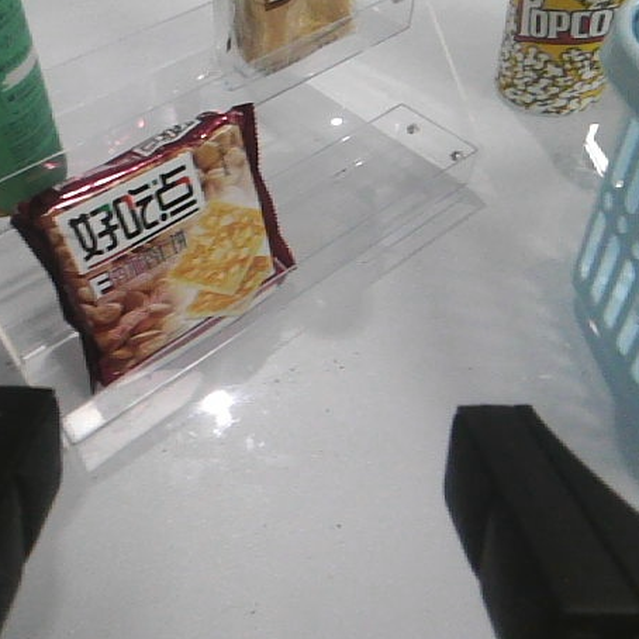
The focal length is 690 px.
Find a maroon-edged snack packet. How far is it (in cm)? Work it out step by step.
Location: (158, 245)
Endpoints: (59, 296), (268, 192)
Apparent size = √((268 − 59)² + (296 − 192)²) = 233 px
True size ≈ 13.8 cm
Distance from the camera = focal length × true size / apparent size = 690 × 13.8 / 233 = 40.9 cm
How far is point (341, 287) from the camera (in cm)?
46.8
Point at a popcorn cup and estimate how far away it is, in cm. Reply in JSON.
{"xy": [558, 16], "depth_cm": 51.2}
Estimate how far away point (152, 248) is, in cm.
37.5
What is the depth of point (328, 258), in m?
0.487
